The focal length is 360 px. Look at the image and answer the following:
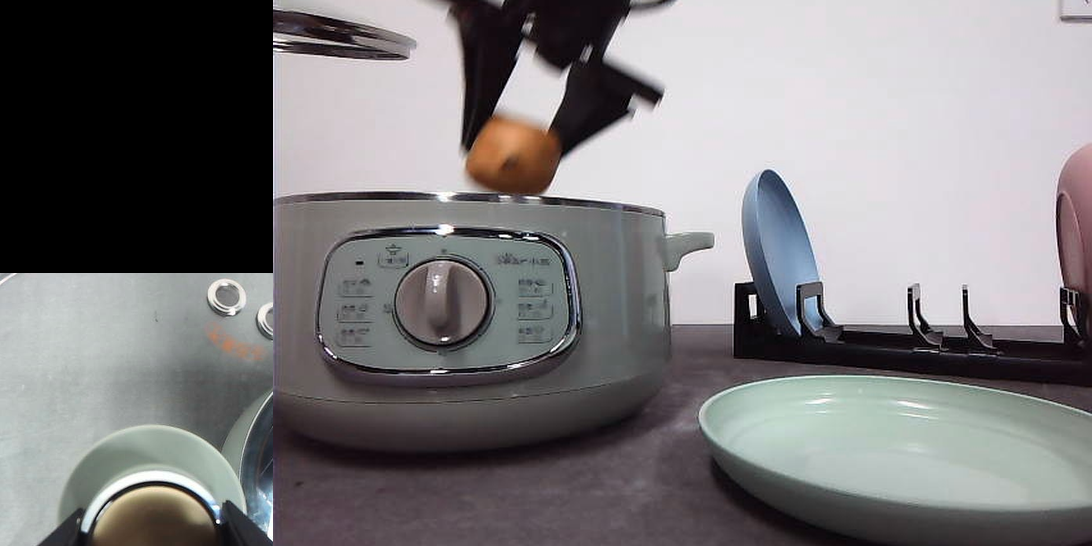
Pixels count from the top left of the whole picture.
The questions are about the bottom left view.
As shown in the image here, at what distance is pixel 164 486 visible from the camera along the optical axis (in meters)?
0.089

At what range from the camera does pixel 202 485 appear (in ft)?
0.300

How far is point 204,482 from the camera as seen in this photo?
0.355 feet

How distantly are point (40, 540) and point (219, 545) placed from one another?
0.387m

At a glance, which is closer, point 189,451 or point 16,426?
point 189,451

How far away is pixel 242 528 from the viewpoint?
0.085 meters

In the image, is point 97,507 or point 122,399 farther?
point 122,399

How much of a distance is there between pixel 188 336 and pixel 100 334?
116 millimetres

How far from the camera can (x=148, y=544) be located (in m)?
0.083

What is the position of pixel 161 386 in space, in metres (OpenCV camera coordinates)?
(0.032, -0.029, 0.453)

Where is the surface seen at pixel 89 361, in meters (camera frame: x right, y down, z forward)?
(-0.061, -0.062, 0.474)

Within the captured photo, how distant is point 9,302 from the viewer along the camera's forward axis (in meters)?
0.509

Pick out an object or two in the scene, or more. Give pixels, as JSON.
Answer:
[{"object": "glass lid", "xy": [56, 358]}]

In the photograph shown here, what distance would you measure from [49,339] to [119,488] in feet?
1.406

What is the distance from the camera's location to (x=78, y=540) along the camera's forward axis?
87 mm

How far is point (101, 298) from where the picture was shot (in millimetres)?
493

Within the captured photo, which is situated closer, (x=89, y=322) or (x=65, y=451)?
(x=65, y=451)

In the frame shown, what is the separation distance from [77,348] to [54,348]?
1.20 inches
